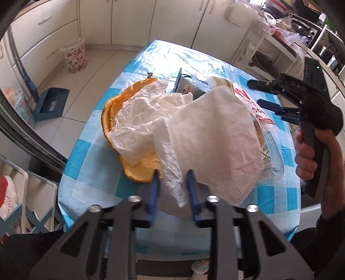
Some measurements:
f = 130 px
Say which is more distant from the camera: the crumpled white napkin at (x=207, y=138) or the orange peel at (x=138, y=172).
Answer:
the orange peel
Is the point at (x=178, y=253) nearer to the camera than the flowered bin at (x=74, y=55), or the other way round?
Answer:
the point at (x=178, y=253)
Estimate how far from the lens the point at (x=262, y=115) is. In cm, please.
Answer:
17.8 centimeters
Find the distance between the point at (x=245, y=120) and the camera. In cm, please.
Answer:
10.6 centimeters
How far apart, point to point, are the flowered bin at (x=74, y=55) and the point at (x=181, y=207)? In cm, please.
Answer:
115.3 centimeters
Which lies at the greater depth: the point at (x=86, y=106) or the point at (x=181, y=207)?
Answer:
the point at (x=86, y=106)
